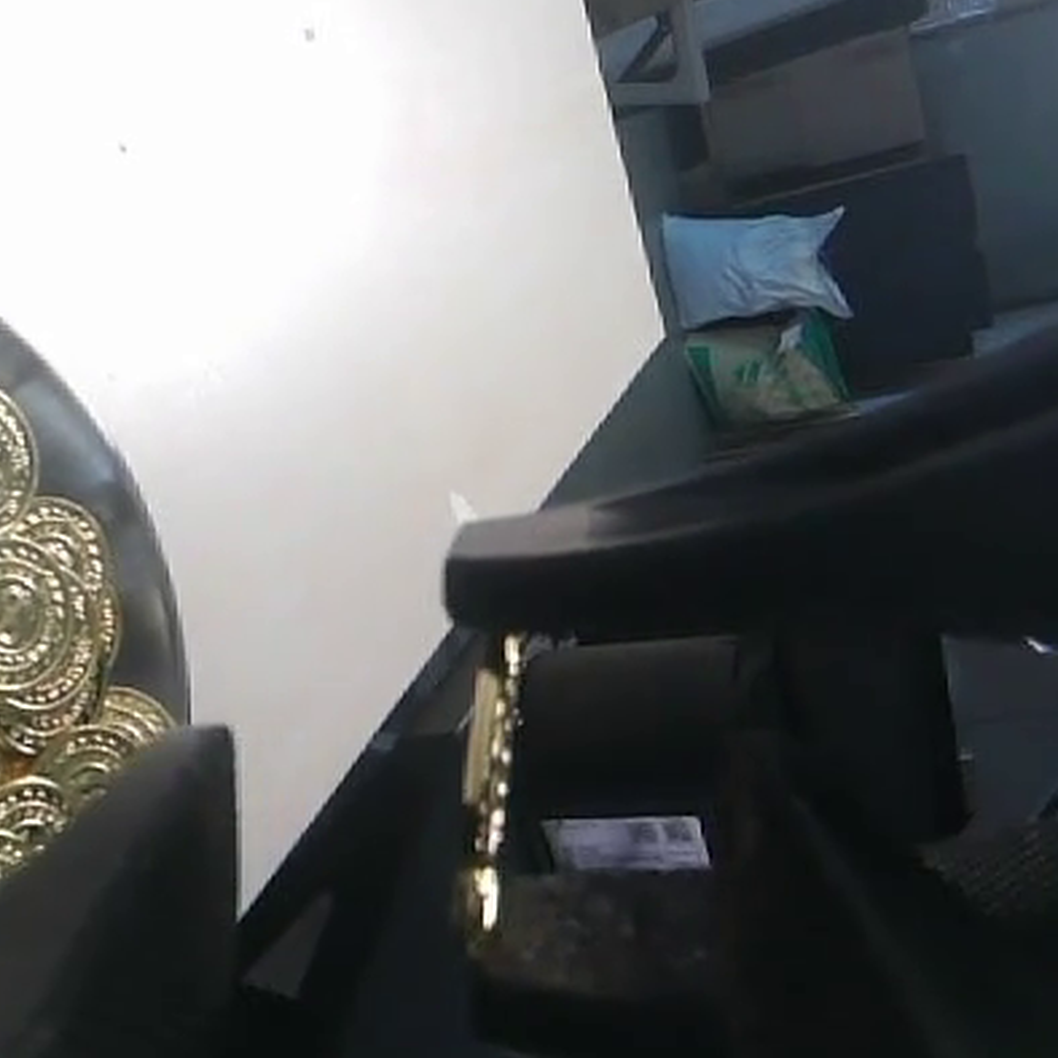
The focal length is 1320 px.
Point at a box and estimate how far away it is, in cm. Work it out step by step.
Pixel: (844, 103)
Edges: (709, 136), (917, 84)
Size in pixels = sqrt((917 - 709)^2 + (136 - 84)^2) = 214 px
Real size ≈ 58.4 cm
Distance from the camera = focal length * real size / size in pixels = 1320 * 58.4 / 214 = 360.2 cm
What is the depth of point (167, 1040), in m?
0.097
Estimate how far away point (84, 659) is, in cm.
31.7
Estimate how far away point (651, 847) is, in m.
0.488
